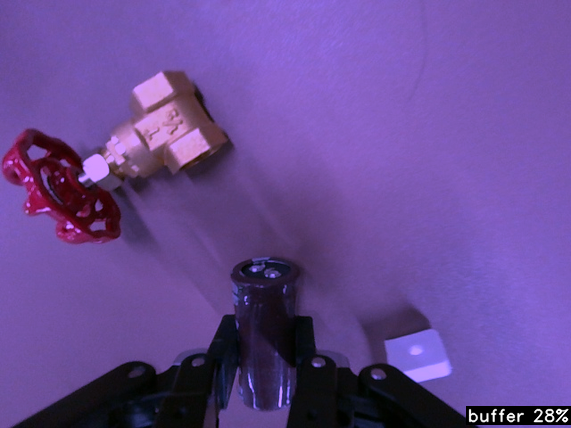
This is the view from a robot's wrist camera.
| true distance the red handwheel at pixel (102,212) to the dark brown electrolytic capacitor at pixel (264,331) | 8.5 centimetres |
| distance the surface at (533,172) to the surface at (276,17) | 12.4 centimetres |
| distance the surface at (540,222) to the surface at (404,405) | 10.6 centimetres |
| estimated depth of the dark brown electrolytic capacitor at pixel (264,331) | 14.2 centimetres |
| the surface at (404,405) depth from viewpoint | 9.5 centimetres |
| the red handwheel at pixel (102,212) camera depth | 14.8 centimetres |
